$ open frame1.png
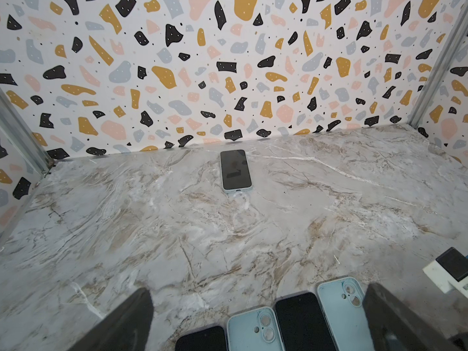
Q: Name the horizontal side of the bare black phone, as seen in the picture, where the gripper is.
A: left
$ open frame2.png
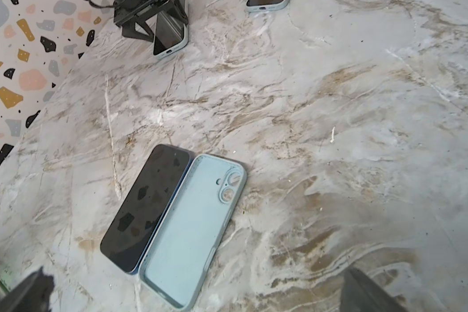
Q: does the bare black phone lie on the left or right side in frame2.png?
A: left
